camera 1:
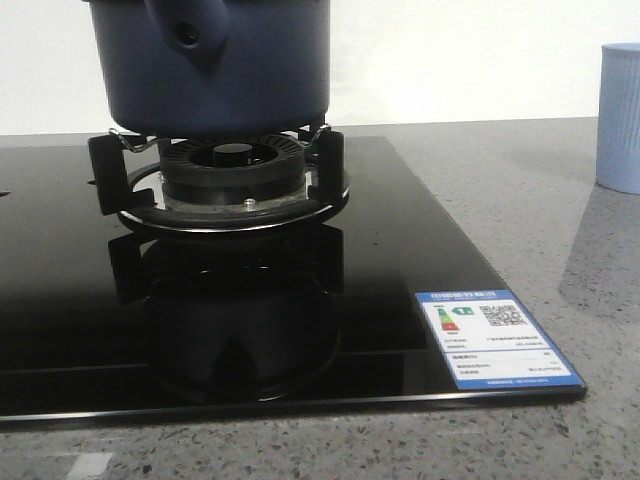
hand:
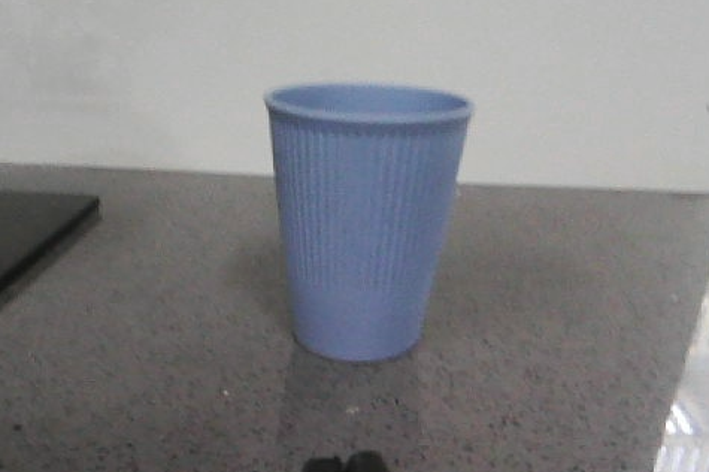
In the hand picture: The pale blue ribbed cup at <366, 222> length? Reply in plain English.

Estimated 12 cm.

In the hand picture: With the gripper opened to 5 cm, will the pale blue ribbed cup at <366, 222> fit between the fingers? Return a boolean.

False

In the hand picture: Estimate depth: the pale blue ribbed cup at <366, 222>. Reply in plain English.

The depth is 27 cm.

